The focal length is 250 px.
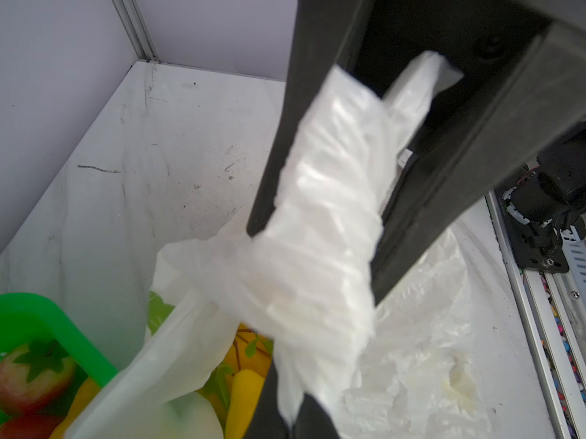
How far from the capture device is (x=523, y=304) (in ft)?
1.143

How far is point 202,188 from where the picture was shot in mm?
398

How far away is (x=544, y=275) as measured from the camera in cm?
37.5

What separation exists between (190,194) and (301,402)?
382 mm

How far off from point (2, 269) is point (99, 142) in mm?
217

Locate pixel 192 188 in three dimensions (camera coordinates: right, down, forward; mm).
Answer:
(-162, -47, 397)

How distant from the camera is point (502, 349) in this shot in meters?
0.320

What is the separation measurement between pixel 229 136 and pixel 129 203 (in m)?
0.194

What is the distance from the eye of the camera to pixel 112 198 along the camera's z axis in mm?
380

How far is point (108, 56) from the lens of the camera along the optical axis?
19.11 inches

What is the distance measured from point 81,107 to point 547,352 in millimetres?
809

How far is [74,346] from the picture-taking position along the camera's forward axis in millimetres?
207

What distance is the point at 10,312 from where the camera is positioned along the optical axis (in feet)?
0.723

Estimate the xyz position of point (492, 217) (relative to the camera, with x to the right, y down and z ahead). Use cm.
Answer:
(33.5, -0.4, 41.5)

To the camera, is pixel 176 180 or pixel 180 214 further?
pixel 176 180

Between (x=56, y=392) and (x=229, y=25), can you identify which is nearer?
(x=56, y=392)

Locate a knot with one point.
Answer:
(325, 212)
